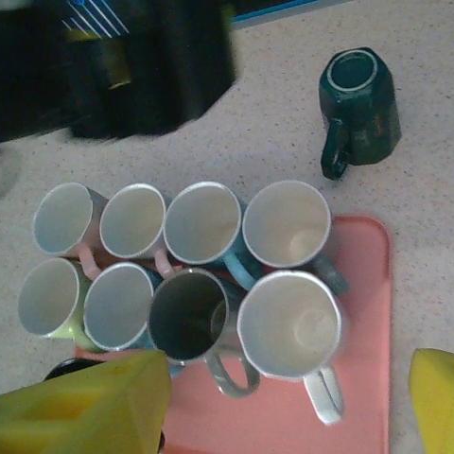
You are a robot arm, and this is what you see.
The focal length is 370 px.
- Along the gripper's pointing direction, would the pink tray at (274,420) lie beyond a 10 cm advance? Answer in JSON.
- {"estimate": true}
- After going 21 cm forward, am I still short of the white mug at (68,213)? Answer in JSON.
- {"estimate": true}
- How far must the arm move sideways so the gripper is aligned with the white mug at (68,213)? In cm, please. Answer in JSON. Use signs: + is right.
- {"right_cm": -24.5}
